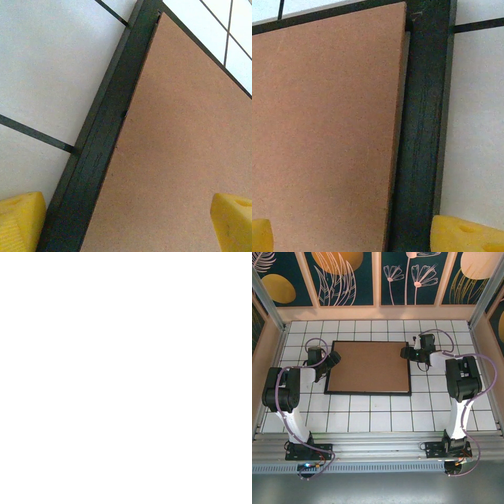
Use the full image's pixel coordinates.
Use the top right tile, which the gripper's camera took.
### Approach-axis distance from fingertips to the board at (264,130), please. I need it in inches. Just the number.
2.9

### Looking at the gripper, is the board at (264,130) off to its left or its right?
left

